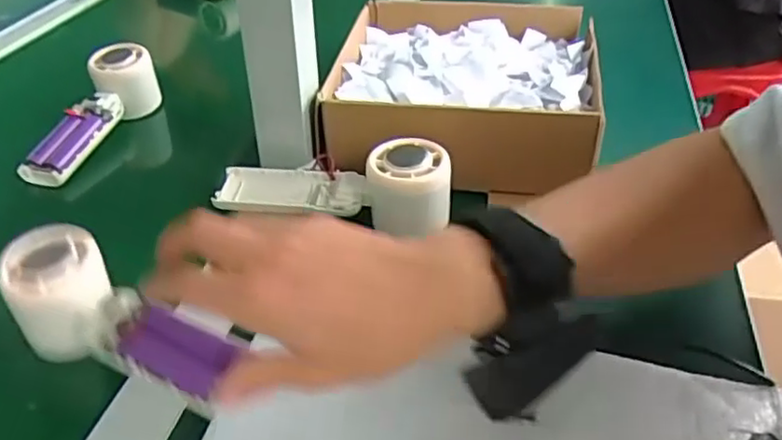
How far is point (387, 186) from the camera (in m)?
0.435
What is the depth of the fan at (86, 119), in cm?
58.6
